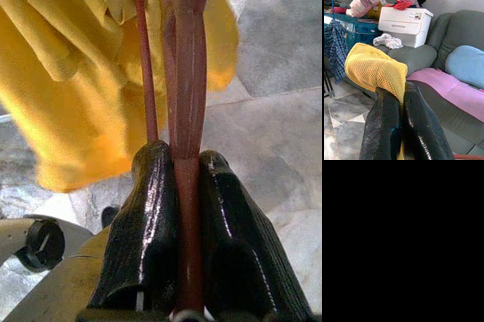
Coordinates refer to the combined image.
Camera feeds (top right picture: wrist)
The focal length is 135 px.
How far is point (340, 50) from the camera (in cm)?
79.1
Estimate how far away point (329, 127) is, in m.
0.987
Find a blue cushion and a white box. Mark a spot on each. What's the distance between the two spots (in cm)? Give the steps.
Blue cushion: pixel (470, 66), depth ≈ 100.5 cm
White box: pixel (405, 21), depth ≈ 101.2 cm
Difference across the image ≈ 59.1 cm
Depth difference = 101.2 − 100.5 = 0.7 cm
Total distance = √(difference across the image² + depth difference²) = √(59.1² + 0.7²) = 59.1 cm
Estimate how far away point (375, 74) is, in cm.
7.9
